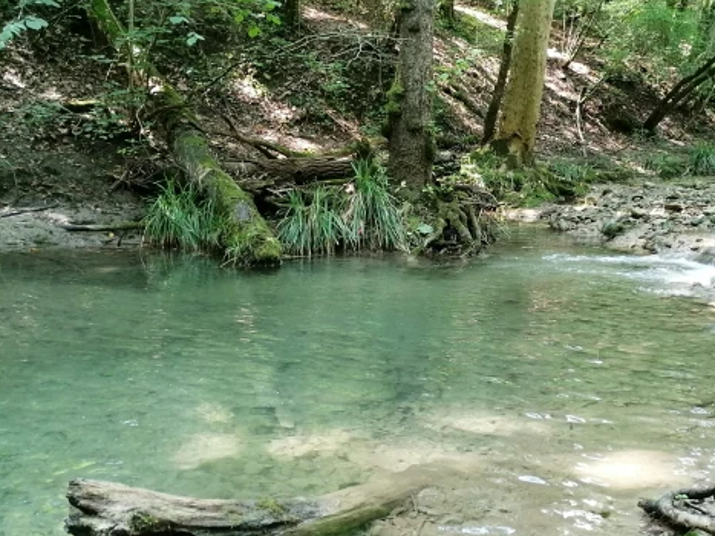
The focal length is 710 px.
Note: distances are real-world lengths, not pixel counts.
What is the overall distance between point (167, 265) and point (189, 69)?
6.06 meters

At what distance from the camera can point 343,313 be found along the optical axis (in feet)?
21.9

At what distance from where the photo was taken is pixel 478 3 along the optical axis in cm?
2157

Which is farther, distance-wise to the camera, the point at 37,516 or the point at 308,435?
the point at 308,435

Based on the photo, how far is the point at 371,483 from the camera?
3387 mm

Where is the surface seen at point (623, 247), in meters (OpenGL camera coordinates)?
(3.82, 0.30, -10.20)

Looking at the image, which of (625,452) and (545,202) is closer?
(625,452)

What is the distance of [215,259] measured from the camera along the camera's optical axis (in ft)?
30.2

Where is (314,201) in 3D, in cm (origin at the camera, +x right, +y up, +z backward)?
(-58, 90, -965)

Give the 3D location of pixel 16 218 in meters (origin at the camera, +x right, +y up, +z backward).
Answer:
(-4.85, 0.71, -10.14)

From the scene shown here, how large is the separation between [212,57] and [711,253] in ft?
32.0

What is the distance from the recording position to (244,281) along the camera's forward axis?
8046 millimetres

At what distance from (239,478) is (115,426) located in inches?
39.8

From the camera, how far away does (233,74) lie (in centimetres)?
1388

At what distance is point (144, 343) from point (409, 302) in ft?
8.60

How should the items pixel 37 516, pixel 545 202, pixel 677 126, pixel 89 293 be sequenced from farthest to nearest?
pixel 677 126 > pixel 545 202 > pixel 89 293 > pixel 37 516

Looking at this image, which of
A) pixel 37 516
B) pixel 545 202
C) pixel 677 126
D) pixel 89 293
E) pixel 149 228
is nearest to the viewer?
pixel 37 516

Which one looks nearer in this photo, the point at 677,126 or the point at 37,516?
the point at 37,516

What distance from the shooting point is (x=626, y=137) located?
18.8 m

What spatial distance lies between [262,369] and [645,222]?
7.92 meters

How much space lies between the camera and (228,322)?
6329 millimetres

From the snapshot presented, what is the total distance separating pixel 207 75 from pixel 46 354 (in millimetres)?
9144

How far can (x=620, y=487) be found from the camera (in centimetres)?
332
